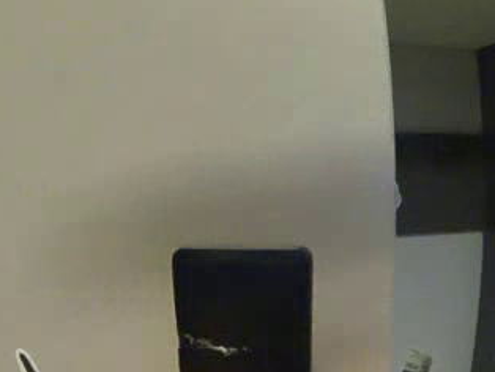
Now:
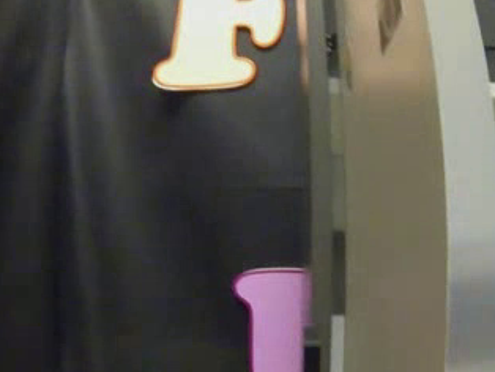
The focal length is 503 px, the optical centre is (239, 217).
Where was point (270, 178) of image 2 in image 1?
hidden
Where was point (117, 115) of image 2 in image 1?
out of view
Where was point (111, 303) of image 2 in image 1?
out of view
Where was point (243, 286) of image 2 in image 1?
out of view
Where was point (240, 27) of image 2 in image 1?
out of view
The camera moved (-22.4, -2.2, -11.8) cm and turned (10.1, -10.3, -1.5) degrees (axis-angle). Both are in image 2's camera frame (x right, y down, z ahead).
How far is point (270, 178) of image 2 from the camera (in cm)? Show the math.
In image 1: hidden, so can't triangulate
Depth by eye ≈ 75.8 cm
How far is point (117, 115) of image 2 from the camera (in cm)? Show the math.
In image 1: out of view, so can't triangulate
Depth by eye ≈ 79.0 cm
